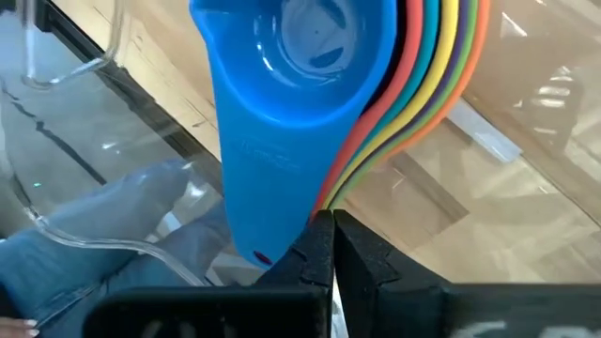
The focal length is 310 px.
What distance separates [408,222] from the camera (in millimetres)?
172

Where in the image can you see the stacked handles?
(324, 201)

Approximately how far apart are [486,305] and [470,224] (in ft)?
0.464

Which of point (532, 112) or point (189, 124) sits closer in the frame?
point (532, 112)

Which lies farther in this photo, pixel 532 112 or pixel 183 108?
pixel 183 108

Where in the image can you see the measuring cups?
(310, 56)

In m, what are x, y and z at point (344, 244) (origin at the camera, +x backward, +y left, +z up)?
(-0.084, -0.010, -0.021)

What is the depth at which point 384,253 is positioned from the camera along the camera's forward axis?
0.234ft

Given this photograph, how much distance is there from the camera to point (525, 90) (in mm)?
127

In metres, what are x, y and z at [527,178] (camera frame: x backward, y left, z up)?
(-0.140, -0.102, -0.004)

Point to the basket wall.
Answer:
(95,236)

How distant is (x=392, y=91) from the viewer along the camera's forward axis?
3.80 inches

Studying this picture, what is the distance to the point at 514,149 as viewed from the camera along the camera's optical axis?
137 millimetres

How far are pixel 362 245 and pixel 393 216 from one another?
105mm

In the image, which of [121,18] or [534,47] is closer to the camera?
[534,47]

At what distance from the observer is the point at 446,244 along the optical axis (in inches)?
6.65

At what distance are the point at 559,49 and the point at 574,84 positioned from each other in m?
0.016

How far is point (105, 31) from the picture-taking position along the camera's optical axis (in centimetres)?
20.6

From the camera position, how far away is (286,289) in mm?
36
